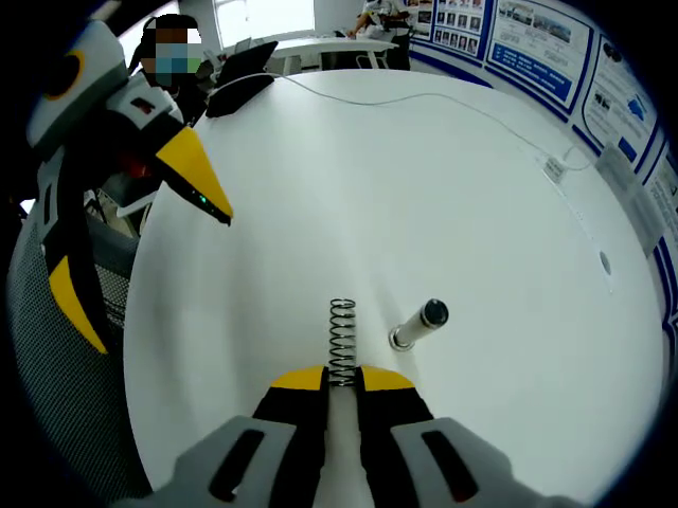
Operator: Report the point-to-point distance between point <265, 272> and point <386, 93>. [centimeters] Number only.
Robot: 39.1
Operator: How far is point <183, 201> from where the picture was taken (centimeters)? Number only.
Robot: 19.3
Operator: Estimate depth: point <335, 336>. [centimeters] Number only.
Robot: 12.7
Operator: What is the depth value of point <503, 311> (centimeters)? Number only.
Robot: 13.1
Operator: What's the depth of point <455, 322> in this frame (centimeters)? Number only.
Robot: 13.0
Operator: farther from camera: point <386, 93> or point <265, 272>?
Robot: point <386, 93>
Operator: i need the depth for point <509, 344>
[centimeters] Number only.
Robot: 11.9
Operator: Please estimate how far point <509, 344> lies from point <455, 322>. [centimeters] Number only.
Robot: 5.0
